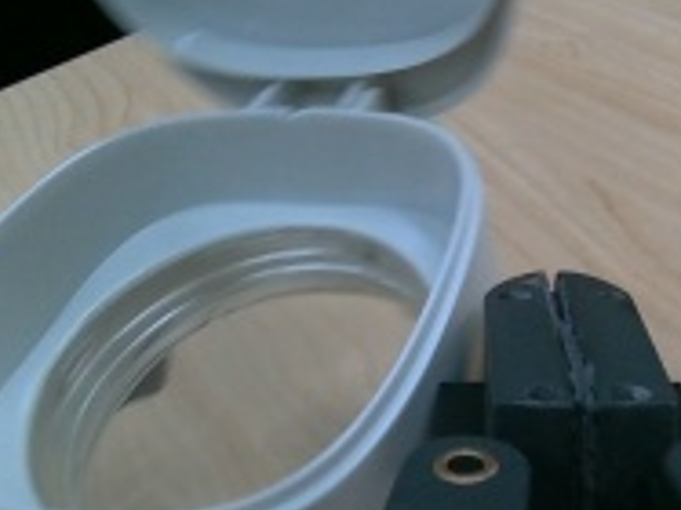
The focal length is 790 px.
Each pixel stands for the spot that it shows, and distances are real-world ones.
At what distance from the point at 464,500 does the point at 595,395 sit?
20 mm

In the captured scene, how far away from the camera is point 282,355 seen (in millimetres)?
240

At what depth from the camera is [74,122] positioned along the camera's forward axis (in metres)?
0.392

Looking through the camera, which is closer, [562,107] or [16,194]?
[562,107]

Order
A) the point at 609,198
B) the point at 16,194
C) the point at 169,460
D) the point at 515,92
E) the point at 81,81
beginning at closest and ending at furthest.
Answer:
the point at 169,460, the point at 609,198, the point at 515,92, the point at 16,194, the point at 81,81

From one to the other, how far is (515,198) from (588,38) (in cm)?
11.0

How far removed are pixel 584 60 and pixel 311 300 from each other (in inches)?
6.20

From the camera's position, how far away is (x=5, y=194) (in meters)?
0.357

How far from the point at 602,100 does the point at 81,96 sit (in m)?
0.250

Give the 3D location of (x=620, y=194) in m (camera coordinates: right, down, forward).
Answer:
(0.092, -0.020, 0.251)

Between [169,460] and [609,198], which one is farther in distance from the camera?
[609,198]

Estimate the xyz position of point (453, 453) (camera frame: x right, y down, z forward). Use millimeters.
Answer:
(11, 19, 72)

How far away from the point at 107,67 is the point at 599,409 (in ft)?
1.302

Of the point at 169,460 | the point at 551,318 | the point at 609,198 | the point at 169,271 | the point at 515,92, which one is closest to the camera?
the point at 551,318

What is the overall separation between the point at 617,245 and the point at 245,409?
12.0 centimetres

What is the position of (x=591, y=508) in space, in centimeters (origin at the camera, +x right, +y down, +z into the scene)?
(2.5, 2.5, 7.4)

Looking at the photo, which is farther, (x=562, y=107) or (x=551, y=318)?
(x=562, y=107)

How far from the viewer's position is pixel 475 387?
0.308 ft

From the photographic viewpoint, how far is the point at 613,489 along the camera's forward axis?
74 mm

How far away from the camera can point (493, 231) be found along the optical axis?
0.834 ft

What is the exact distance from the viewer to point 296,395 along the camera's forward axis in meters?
0.226

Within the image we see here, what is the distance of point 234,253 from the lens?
0.574 feet

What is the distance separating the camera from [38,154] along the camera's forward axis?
376 millimetres
